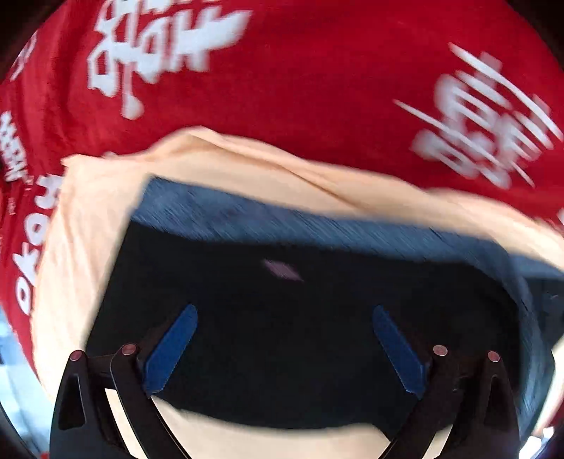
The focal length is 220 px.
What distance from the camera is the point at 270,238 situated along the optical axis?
5.99 inches

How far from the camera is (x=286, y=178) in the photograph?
160 millimetres

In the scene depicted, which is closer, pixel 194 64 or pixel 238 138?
pixel 194 64

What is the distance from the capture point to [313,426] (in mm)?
107

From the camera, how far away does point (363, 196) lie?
0.16 metres

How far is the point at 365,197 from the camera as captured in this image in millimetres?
157

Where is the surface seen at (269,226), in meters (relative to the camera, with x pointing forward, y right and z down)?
(0.154, -0.010, -0.010)

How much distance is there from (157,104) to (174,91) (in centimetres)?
2.2

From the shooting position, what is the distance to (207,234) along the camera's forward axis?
0.15m

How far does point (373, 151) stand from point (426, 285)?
114 millimetres

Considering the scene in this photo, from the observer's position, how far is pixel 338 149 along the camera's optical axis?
0.522ft

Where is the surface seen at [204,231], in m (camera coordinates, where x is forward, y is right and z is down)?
(0.154, -0.058, -0.006)

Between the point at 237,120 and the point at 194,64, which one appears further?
the point at 237,120

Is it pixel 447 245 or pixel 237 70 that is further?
pixel 447 245

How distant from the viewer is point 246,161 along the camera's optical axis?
162 millimetres

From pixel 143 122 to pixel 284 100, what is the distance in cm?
13.0

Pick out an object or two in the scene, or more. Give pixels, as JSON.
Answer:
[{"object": "peach cloth", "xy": [88, 230]}, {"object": "black pants", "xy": [282, 353]}]

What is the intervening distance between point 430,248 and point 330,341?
10.9 centimetres
